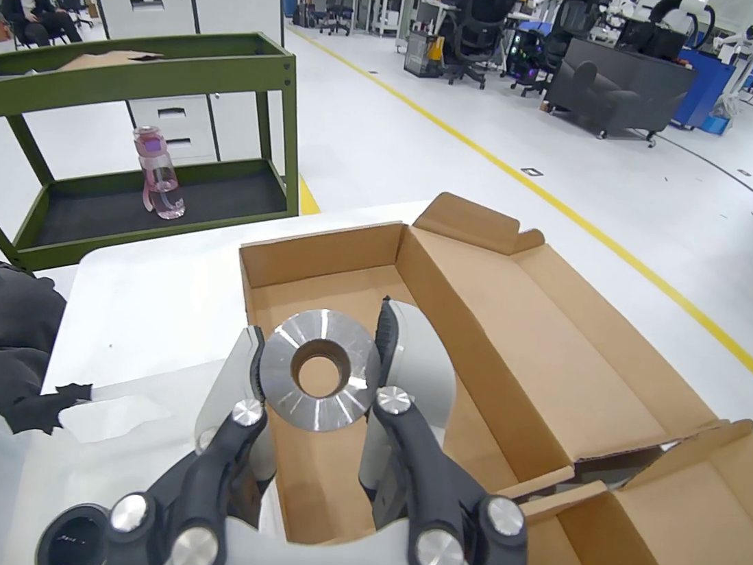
<question>Compared to 3.2 inches, is the metal disc at (289, 404) wider? Write 1 for yes and 0 for no.</question>
<answer>0</answer>
<question>Estimate the distance from the camera to the metal disc at (289, 404). No need to be exact.</question>
<answer>About 4 inches.</answer>
